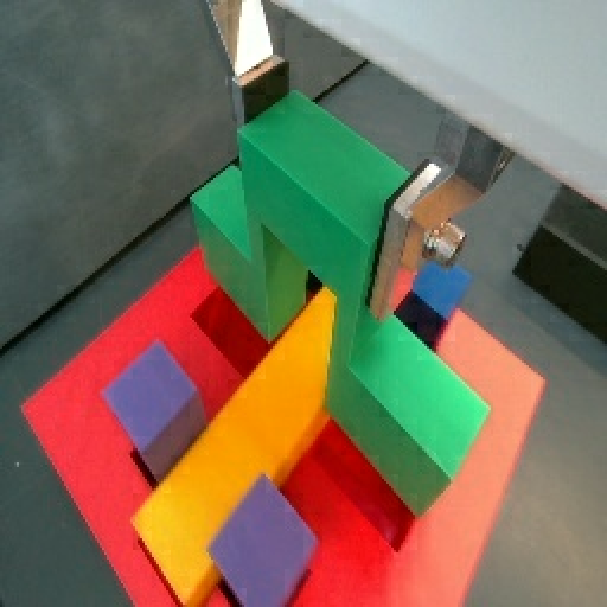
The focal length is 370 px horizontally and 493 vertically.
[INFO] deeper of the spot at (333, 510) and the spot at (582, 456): the spot at (582, 456)
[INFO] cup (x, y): cup not visible
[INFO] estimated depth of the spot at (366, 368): 16.2 cm
